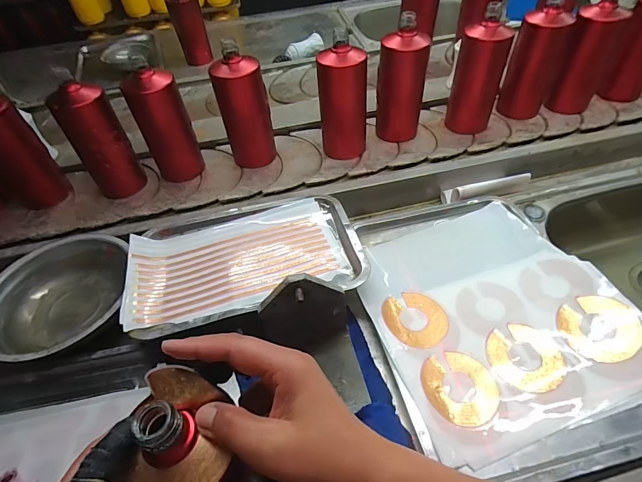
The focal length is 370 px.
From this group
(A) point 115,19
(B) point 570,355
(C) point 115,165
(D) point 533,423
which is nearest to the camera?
(D) point 533,423

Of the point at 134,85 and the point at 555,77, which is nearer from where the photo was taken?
the point at 134,85

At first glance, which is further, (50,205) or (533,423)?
(50,205)

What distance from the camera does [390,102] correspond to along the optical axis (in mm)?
681

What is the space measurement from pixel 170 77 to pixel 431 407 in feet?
1.964

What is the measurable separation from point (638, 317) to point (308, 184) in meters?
0.486

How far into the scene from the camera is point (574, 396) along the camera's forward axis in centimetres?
40.4

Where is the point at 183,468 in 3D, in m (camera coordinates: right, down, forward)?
(-0.082, 0.137, 0.225)

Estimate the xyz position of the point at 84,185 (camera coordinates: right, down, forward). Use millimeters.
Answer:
(-448, -105, 710)

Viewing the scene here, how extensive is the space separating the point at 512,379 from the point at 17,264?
681 mm

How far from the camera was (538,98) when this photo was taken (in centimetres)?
73.9

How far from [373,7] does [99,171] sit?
108.1 centimetres

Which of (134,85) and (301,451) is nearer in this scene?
(301,451)

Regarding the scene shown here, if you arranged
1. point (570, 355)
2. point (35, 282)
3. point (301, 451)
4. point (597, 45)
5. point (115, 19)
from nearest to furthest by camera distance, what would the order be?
1. point (301, 451)
2. point (570, 355)
3. point (35, 282)
4. point (597, 45)
5. point (115, 19)

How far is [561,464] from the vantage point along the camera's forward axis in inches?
13.75

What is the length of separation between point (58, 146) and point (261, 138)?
453 millimetres

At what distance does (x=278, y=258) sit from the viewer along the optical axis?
1.686 feet

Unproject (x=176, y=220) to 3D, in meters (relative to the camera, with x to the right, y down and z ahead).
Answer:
(-0.229, -0.032, 0.590)

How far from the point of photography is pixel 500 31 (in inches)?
24.43

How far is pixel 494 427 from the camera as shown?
387 millimetres

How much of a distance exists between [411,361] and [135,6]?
158.4cm

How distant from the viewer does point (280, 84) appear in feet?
3.025

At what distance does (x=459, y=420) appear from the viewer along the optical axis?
0.393 metres
